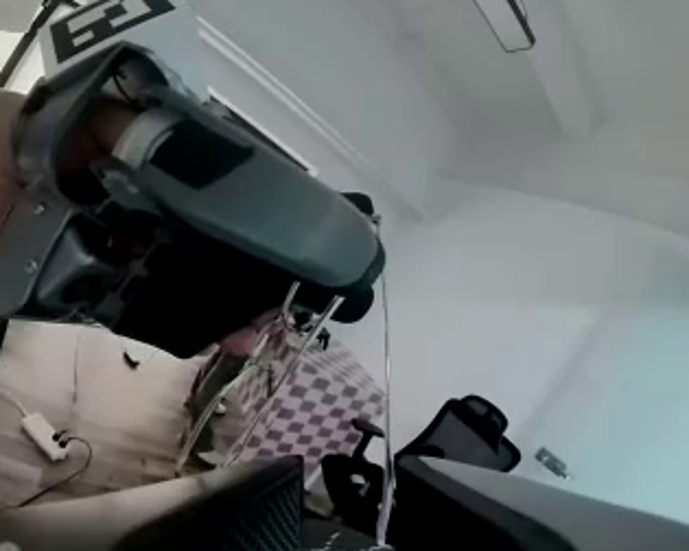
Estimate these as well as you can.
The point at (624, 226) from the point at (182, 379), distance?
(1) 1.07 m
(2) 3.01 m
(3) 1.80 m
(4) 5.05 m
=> 2
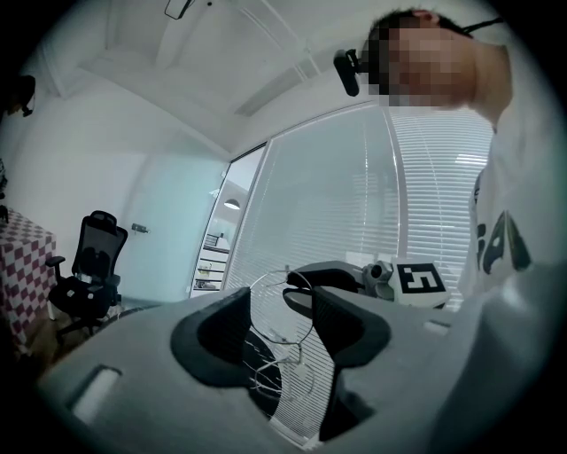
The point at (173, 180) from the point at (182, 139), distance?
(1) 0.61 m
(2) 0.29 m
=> 1
